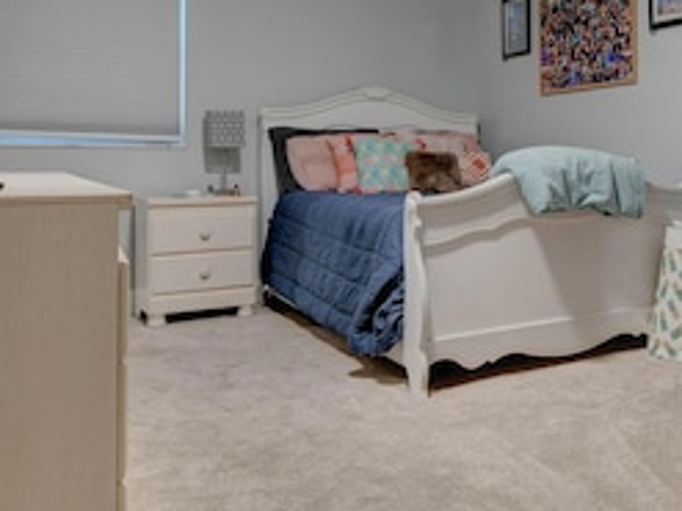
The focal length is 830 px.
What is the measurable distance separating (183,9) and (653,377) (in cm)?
344

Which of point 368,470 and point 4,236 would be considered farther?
point 368,470

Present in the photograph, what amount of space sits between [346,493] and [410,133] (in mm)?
3313

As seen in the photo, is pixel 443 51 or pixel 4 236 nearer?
pixel 4 236

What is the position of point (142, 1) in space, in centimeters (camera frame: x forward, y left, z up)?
(502, 106, 145)

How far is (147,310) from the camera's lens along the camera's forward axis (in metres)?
4.73

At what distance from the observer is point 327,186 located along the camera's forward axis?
16.6ft

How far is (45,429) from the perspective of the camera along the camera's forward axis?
4.88 ft

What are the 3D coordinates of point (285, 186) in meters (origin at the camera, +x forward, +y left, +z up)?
(5.26, 0.29, 0.43)

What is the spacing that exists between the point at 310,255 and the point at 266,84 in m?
1.45

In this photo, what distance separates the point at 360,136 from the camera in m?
5.15

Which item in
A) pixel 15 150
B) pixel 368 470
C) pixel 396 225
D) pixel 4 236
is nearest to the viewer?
pixel 4 236

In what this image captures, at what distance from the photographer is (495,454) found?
2501 mm

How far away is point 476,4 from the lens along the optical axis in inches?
223

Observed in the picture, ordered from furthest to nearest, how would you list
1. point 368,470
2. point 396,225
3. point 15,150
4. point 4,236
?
point 15,150 > point 396,225 > point 368,470 > point 4,236

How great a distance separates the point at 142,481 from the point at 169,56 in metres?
3.14

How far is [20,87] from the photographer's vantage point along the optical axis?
15.9 feet

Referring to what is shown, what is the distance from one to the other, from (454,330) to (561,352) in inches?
20.9

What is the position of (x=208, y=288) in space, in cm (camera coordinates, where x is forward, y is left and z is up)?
(485, 65, -16)

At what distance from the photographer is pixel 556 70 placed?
4.83 meters

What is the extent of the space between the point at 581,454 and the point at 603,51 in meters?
2.72

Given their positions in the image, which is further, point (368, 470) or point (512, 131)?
point (512, 131)

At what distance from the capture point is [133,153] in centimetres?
510
